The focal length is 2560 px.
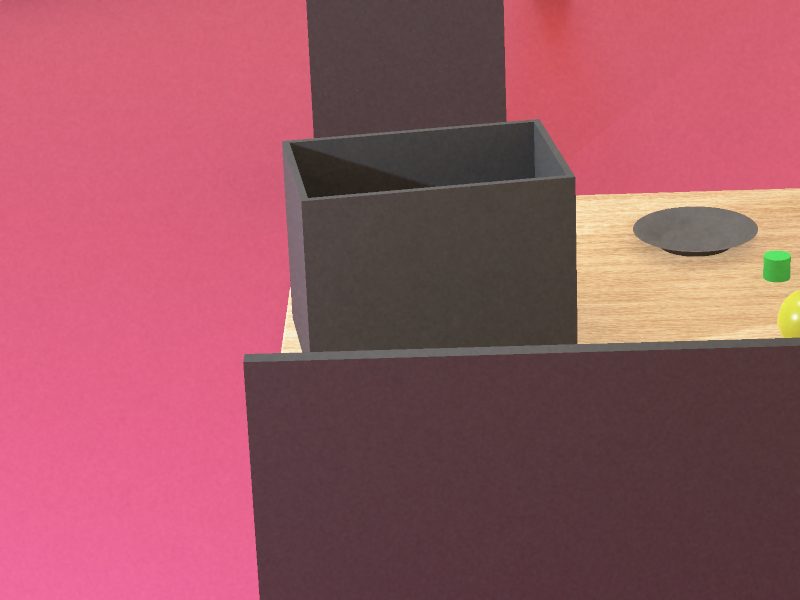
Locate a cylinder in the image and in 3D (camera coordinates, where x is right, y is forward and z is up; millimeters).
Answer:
(776, 266), at (448, 3043, 40)

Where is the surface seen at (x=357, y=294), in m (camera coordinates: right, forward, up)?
(-0.046, 2.794, 0.006)

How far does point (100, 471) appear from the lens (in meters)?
4.01

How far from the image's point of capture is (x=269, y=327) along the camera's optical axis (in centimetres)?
450.8

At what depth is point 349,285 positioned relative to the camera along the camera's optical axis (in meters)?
2.79

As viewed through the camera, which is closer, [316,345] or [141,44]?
[316,345]

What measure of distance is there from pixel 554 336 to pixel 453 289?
131 millimetres

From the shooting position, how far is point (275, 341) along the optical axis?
14.601ft

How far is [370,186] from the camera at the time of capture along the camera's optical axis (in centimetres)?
295.4

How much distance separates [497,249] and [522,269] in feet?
0.12

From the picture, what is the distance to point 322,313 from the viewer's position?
9.174 ft

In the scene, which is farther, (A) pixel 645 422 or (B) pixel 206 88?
(B) pixel 206 88

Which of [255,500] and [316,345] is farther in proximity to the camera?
[316,345]

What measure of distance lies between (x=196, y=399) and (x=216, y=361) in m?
0.15

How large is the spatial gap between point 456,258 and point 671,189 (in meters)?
2.32

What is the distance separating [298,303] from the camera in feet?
9.53

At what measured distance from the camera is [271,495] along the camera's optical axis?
2.61 meters

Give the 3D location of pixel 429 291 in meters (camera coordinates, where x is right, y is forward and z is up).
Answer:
(0.032, 2.805, 0.009)
